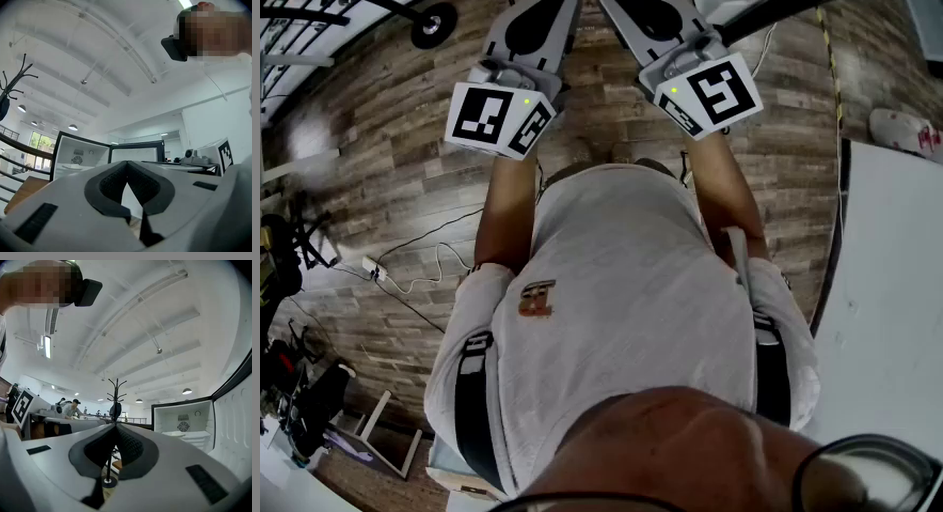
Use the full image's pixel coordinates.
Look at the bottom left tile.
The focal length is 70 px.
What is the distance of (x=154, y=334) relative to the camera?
8.713 ft

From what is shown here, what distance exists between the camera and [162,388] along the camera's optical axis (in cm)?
583.1

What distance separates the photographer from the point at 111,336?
2784mm

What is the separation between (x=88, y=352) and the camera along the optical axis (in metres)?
3.090

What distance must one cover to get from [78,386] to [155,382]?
5871 millimetres

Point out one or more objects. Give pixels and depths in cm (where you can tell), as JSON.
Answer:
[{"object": "black coat stand", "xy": [115, 392], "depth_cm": 162.6}, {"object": "fridge", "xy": [183, 422]}]

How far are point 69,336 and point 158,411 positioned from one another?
12.883 ft

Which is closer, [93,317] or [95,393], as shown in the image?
[93,317]

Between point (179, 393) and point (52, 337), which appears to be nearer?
point (52, 337)

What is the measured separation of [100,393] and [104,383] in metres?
0.916

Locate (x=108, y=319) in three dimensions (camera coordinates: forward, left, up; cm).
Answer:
(203.3, 55.9, 233.5)

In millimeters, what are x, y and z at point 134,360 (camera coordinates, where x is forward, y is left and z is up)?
(4165, -486, 1483)

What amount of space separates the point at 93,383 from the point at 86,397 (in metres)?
1.367

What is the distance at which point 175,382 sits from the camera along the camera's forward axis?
5.427 metres

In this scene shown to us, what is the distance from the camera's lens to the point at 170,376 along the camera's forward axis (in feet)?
16.256

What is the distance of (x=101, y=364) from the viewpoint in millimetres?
4348

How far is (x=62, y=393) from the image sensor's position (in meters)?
4.963

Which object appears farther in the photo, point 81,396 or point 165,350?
point 81,396
